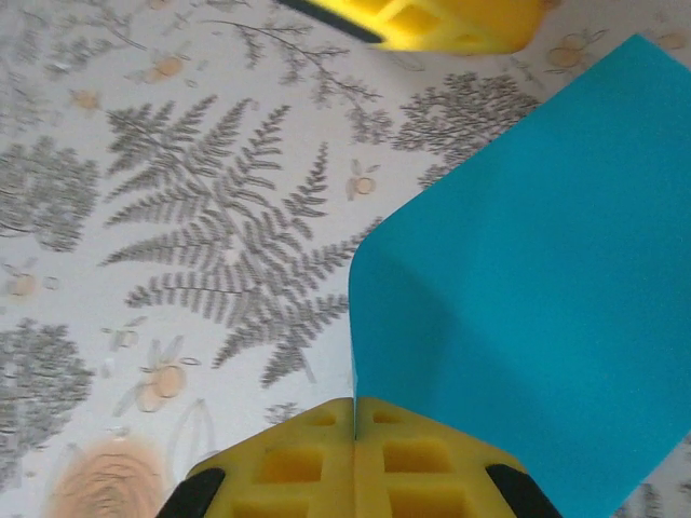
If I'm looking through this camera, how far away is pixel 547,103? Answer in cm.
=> 15.6 cm
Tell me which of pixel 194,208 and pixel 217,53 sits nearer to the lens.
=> Pixel 194,208
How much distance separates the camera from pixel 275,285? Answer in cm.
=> 15.3 cm
